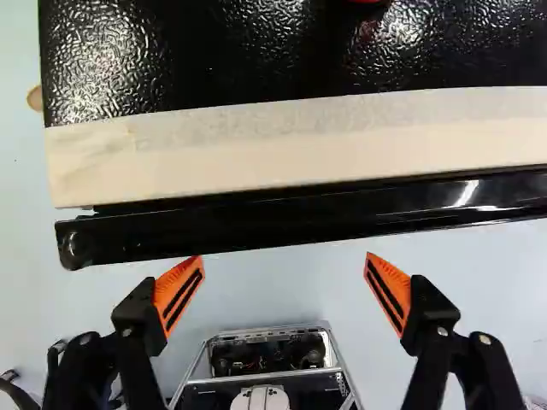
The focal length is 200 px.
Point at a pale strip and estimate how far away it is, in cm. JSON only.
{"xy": [185, 153], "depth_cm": 12.2}
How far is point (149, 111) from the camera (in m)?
0.12
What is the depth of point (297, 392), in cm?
63.9
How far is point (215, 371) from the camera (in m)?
0.84
